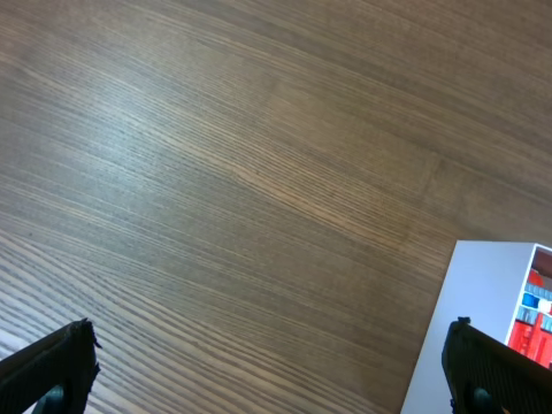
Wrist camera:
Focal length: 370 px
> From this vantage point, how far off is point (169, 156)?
32.0 centimetres.
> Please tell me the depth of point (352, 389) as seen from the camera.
31.8 centimetres.
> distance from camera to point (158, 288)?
31.1 centimetres.
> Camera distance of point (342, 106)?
33.8 centimetres.
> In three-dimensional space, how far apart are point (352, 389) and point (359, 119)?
23.6 centimetres.
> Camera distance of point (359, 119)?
33.8 centimetres.
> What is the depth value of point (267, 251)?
32.1 centimetres.
